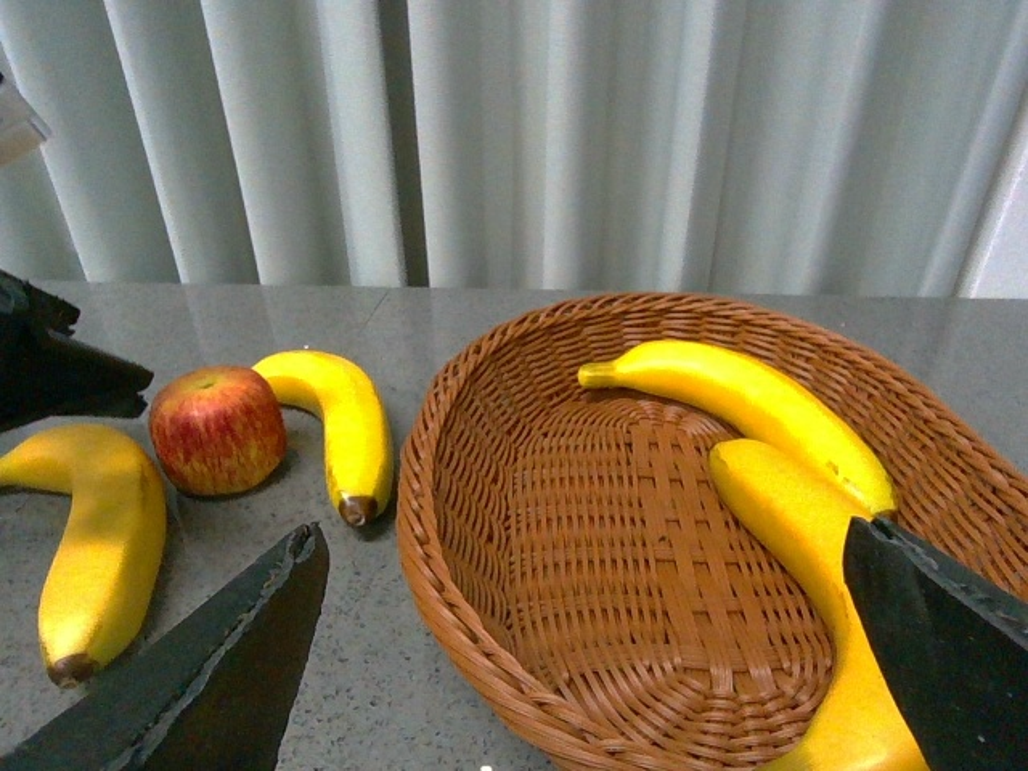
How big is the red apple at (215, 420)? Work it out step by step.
Physical size ≈ 7.2 cm
Edge pixels: (202, 368), (233, 493)
Size in the image = sqrt((233 - 202)^2 + (493 - 368)^2) = 129 px
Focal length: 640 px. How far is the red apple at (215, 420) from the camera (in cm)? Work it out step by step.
Distance = focal length * physical size / size in the image = 640 * 7.2 / 129 = 35.7 cm
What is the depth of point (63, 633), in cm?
23.8
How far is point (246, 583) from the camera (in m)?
0.08
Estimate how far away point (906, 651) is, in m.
0.09
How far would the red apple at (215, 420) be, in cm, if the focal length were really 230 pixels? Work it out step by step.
Distance = focal length * physical size / size in the image = 230 * 7.2 / 129 = 12.8 cm
